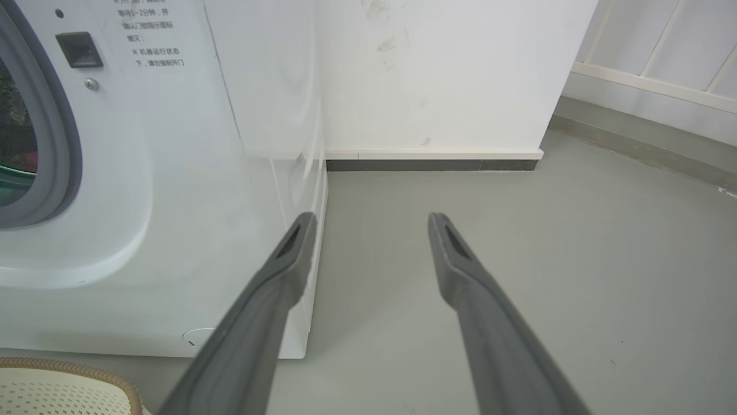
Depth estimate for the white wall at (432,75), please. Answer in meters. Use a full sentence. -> The distance from the camera to the white wall at (432,75) is 0.761 m.
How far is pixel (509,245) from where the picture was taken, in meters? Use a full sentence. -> Pixel (509,245) is at a depth of 0.702 m.
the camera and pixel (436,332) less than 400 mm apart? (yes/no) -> No
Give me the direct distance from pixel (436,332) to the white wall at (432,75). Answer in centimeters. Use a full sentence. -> The straight-line distance between pixel (436,332) and the white wall at (432,75) is 63.0 cm.
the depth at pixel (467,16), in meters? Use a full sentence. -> Along the camera's viewing axis, pixel (467,16) is 0.676 m out.
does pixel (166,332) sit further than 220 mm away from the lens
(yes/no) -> Yes
